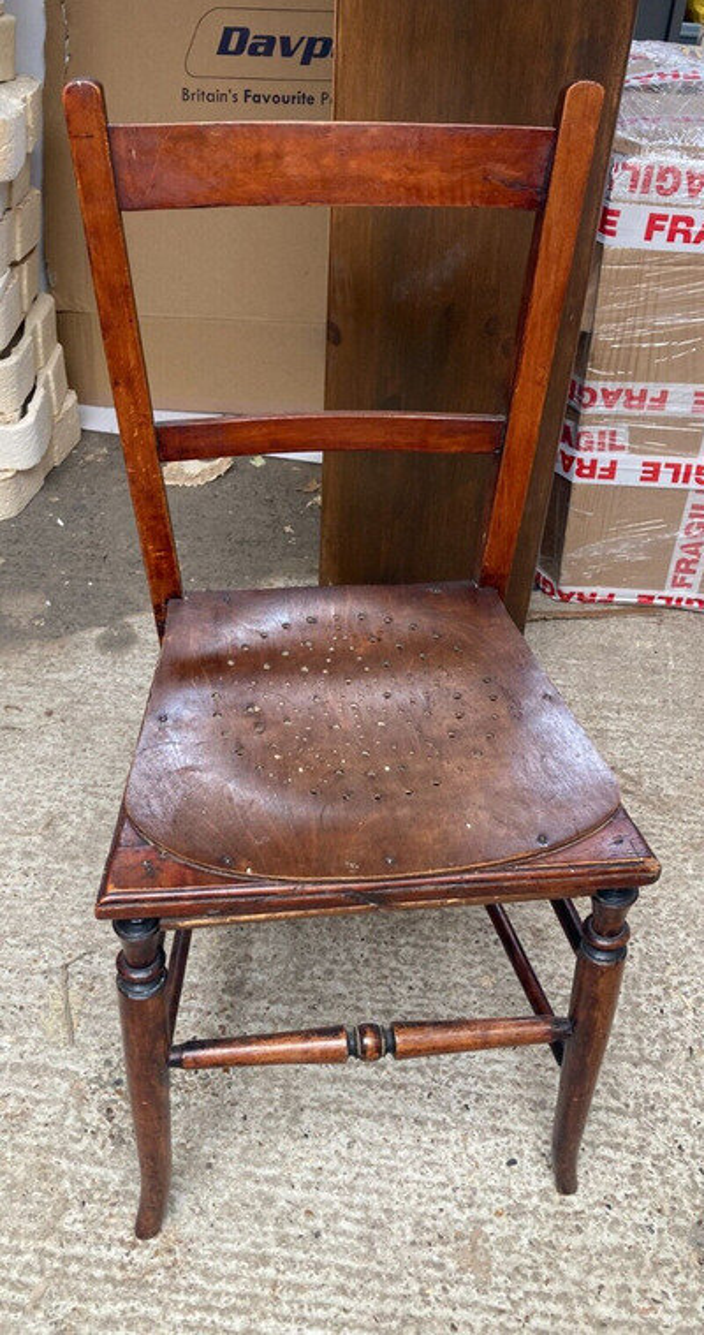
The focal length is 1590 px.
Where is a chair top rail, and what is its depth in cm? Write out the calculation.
Position in the image: (331, 164)
Opposite edges: (113, 164), (550, 164)
Apparent size = 550 - 113 = 437 px
Real size ≈ 34.3 cm
Depth = focal length · real size / apparent size = 1590 · 34.3 / 437 = 124.8 cm
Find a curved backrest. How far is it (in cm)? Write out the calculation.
Position in the image: (328, 180)
Opposite edges: (101, 296), (571, 254)
Apparent size = √((571 - 101)² + (296 - 254)²) = 472 px
Real size ≈ 37.3 cm
Depth = focal length · real size / apparent size = 1590 · 37.3 / 472 = 125.7 cm
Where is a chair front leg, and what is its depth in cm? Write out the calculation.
Position in the image: (146, 1059)
Opposite edges: (139, 921), (154, 1235)
Apparent size = √((154 - 139)² + (1235 - 921)²) = 314 px
Real size ≈ 23.6 cm
Depth = focal length · real size / apparent size = 1590 · 23.6 / 314 = 119.5 cm
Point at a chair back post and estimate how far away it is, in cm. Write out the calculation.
Position in the image: (122, 339)
Opposite edges: (80, 80), (159, 634)
Apparent size = √((159 - 80)² + (634 - 80)²) = 560 px
Real size ≈ 44.7 cm
Depth = focal length · real size / apparent size = 1590 · 44.7 / 560 = 126.9 cm
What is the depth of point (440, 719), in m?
1.255
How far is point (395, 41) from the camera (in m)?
1.532
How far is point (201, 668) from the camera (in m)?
1.302
